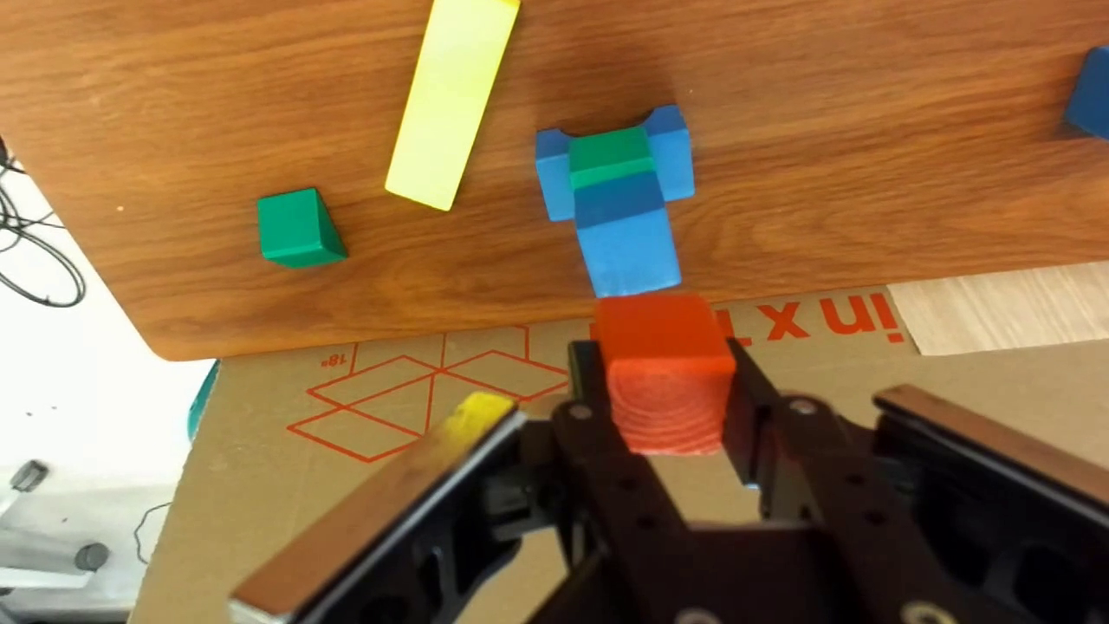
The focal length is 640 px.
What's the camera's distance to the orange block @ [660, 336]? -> around 15.7 cm
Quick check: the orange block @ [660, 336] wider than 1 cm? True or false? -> true
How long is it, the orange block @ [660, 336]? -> around 4.2 cm
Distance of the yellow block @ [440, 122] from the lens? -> around 25.9 cm
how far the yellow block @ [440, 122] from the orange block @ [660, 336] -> around 15.1 cm
